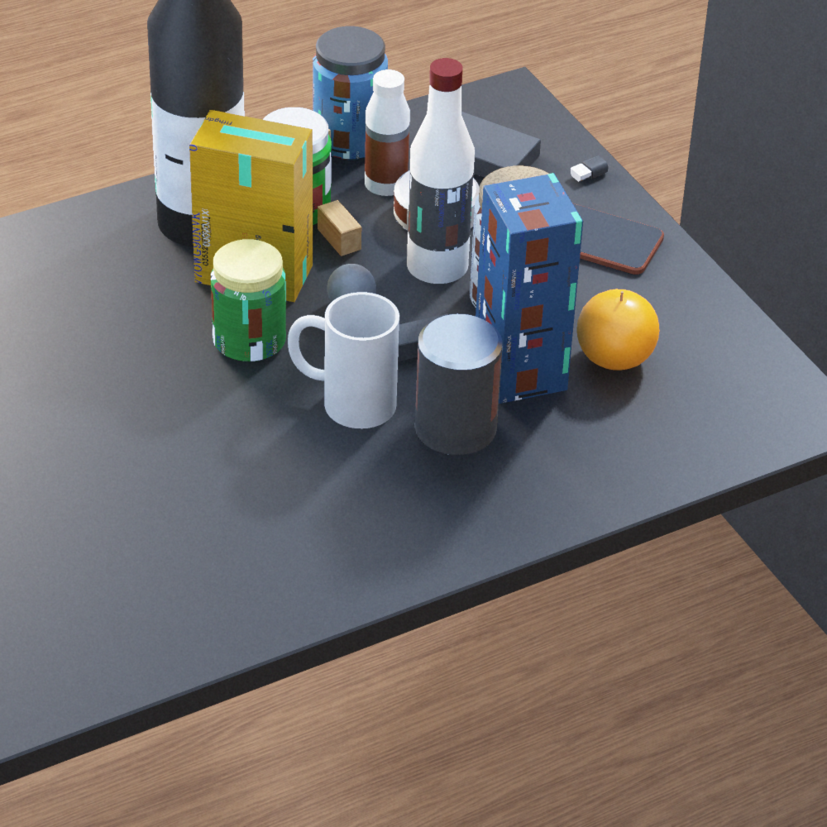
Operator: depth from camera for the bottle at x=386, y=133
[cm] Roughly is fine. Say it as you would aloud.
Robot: two hundred forty-five centimetres
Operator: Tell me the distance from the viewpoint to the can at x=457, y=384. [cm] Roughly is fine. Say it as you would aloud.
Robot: two hundred sixteen centimetres
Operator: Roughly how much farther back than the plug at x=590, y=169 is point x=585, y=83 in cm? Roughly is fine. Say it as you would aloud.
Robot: one hundred twenty-seven centimetres
